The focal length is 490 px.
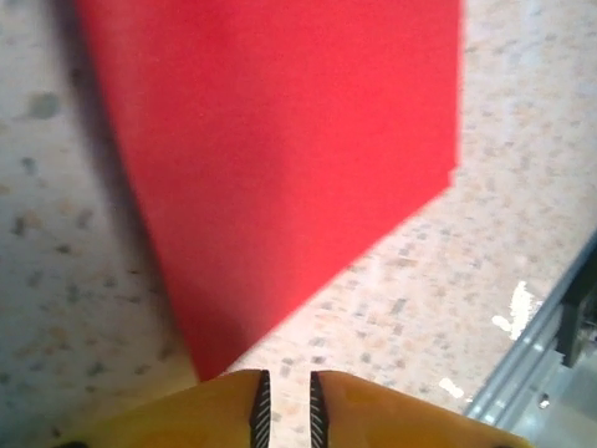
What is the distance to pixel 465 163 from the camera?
0.15m

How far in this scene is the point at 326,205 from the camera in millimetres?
109

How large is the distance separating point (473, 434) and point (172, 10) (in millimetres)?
74

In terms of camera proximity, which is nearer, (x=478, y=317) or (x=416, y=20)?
(x=416, y=20)

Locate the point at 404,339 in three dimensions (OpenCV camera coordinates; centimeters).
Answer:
(3.3, 3.6, 15.2)

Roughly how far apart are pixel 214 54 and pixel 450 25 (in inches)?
2.74

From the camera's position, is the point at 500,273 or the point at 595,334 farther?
the point at 595,334

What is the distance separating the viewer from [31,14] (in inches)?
2.17

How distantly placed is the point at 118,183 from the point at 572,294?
0.29 metres

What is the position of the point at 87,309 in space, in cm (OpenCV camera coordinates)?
(-3.2, 1.3, 7.2)

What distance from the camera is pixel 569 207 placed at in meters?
0.24

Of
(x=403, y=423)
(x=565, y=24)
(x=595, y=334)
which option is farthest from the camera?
(x=595, y=334)

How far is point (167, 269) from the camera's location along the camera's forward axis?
8.0cm

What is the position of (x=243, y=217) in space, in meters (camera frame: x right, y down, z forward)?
(-0.011, -0.001, 0.092)

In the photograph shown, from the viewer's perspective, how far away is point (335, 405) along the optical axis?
0.07m

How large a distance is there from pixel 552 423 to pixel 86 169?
0.43 meters

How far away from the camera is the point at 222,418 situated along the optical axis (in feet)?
0.23

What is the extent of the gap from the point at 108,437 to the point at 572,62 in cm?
19.5

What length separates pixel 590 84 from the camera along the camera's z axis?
0.666 ft

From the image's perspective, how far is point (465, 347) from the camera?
19.5 cm

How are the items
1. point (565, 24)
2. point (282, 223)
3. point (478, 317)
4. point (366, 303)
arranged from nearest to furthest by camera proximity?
point (282, 223) < point (366, 303) < point (565, 24) < point (478, 317)

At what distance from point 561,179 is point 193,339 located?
0.19 meters
